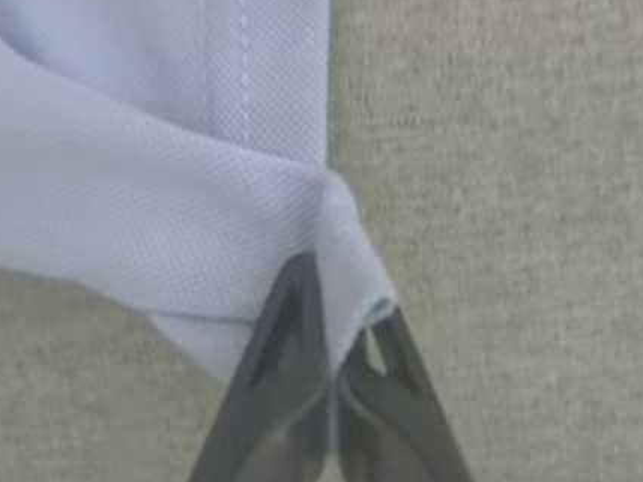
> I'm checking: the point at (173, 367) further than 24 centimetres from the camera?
Nope.
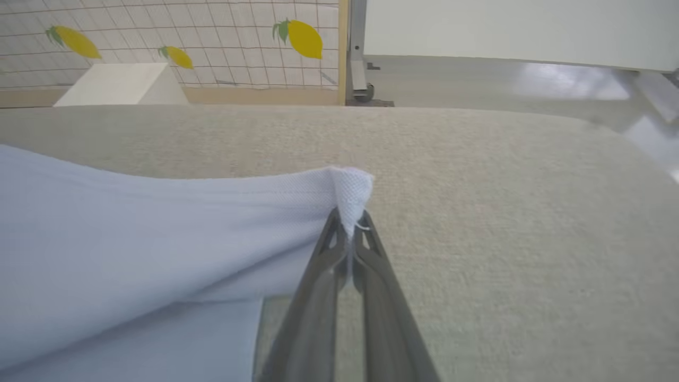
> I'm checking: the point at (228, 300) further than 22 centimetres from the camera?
Nope.
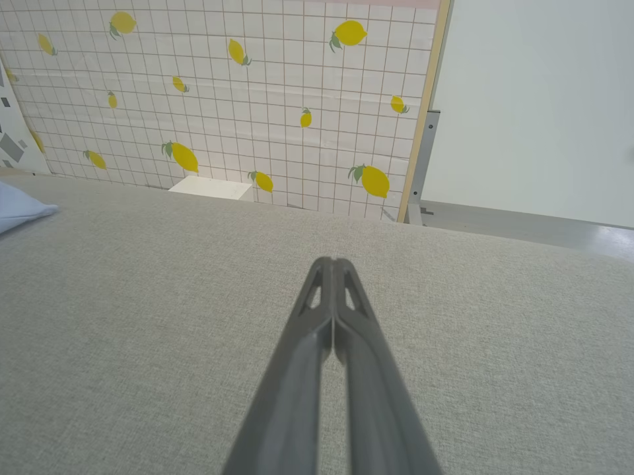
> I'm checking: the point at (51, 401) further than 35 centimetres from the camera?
Nope.
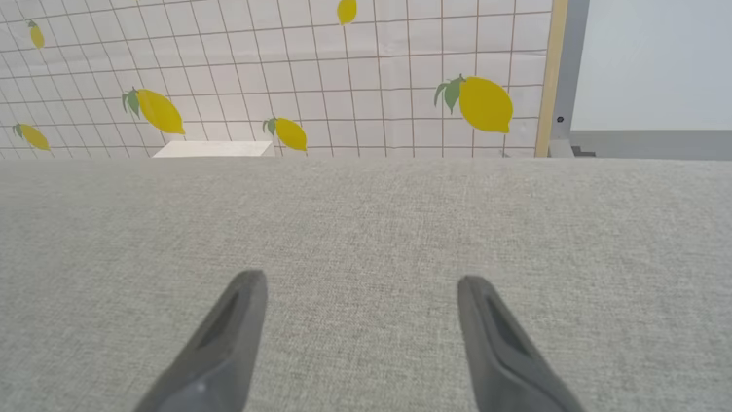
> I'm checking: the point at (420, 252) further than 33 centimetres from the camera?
Nope.
